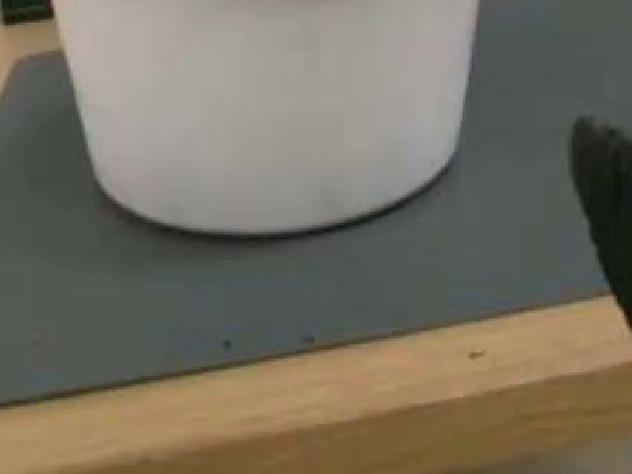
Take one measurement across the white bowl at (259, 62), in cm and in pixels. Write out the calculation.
Physical size: about 17.8 cm
Endpoints: (74, 84), (473, 38)
Size in the image = sqrt((473 - 74)^2 + (84 - 38)^2) = 402 px
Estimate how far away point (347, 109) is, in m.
0.302
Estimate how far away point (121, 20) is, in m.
0.299
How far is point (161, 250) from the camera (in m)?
0.330
